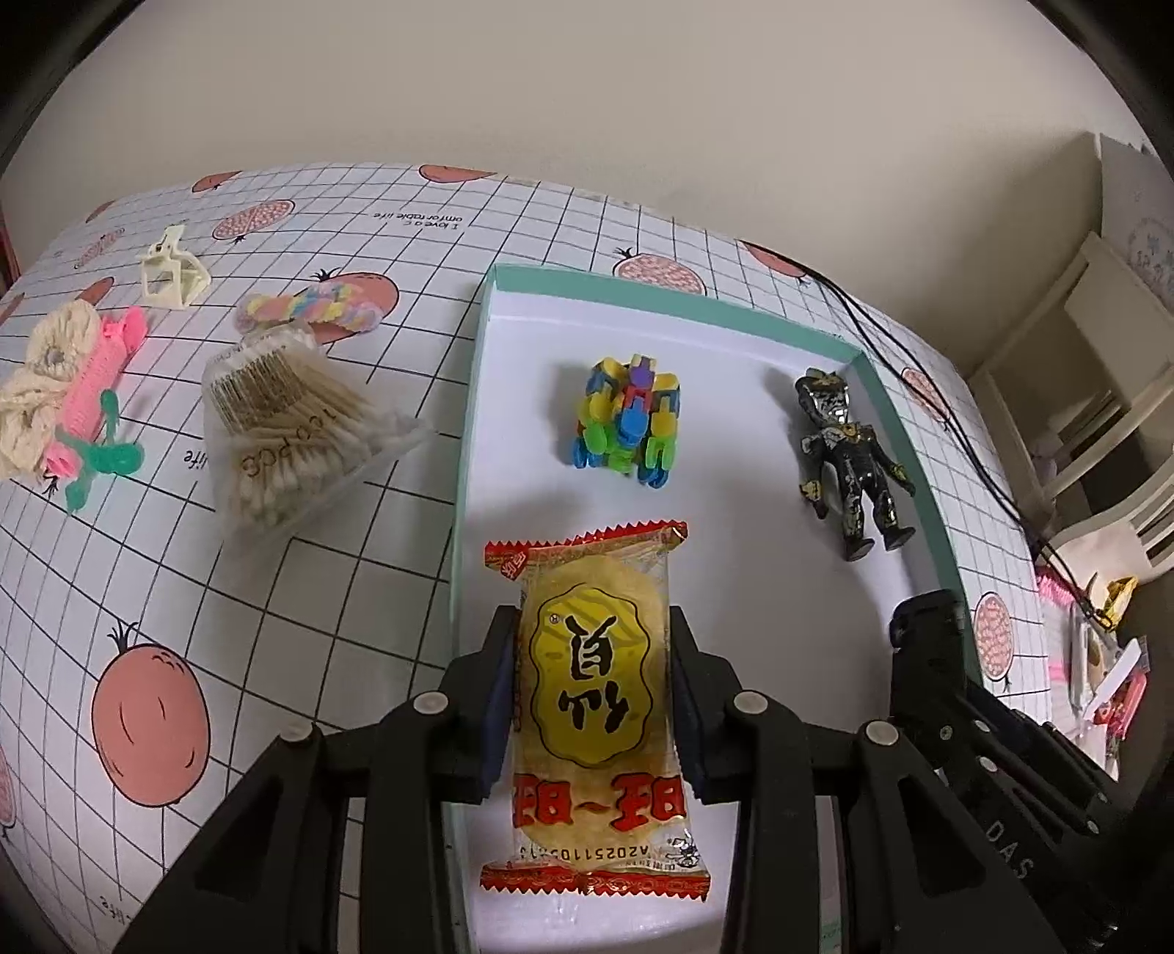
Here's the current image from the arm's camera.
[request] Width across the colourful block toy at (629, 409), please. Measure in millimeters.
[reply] Maybe 36 mm.
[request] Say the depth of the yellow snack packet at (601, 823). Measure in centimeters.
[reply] Approximately 8.1 cm.
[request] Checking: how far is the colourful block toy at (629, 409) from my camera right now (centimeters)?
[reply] Depth: 14.9 cm.
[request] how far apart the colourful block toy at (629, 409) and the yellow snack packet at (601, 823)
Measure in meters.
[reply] It's about 0.123 m.
